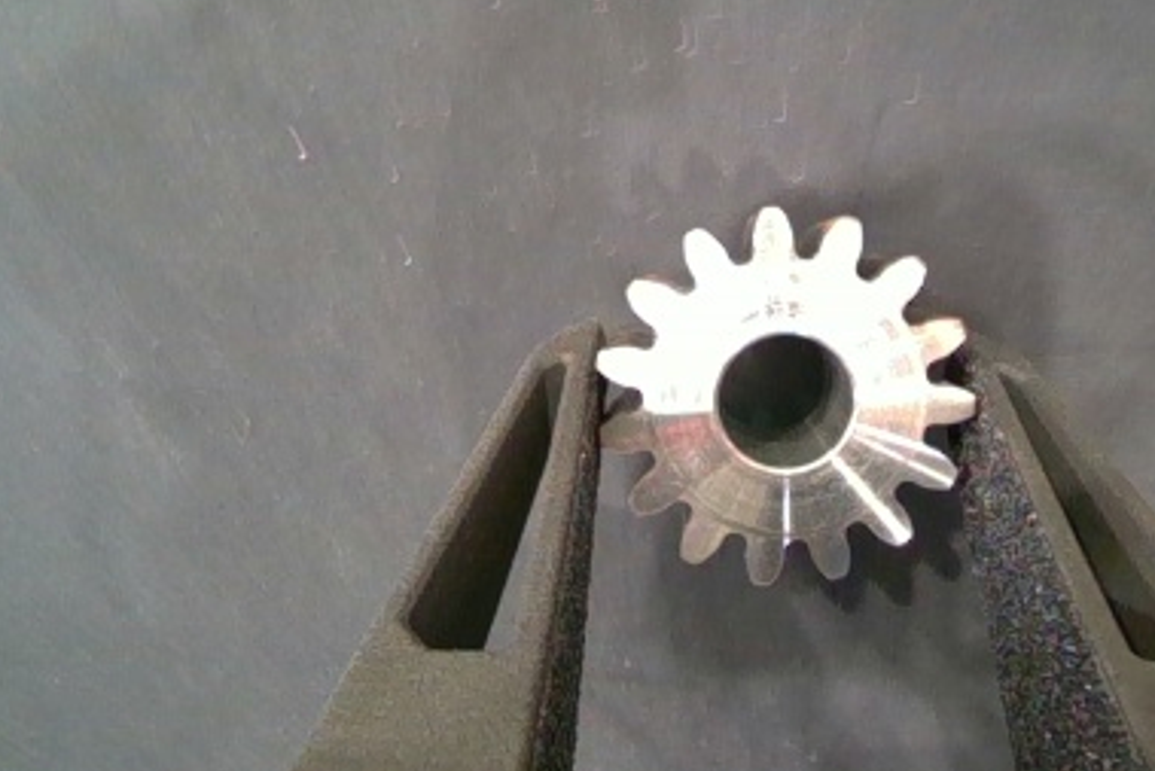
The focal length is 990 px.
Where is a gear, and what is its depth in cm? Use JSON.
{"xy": [775, 461], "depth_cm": 11.7}
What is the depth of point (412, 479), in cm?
15.0
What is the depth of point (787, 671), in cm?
15.0
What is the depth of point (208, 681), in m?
0.16
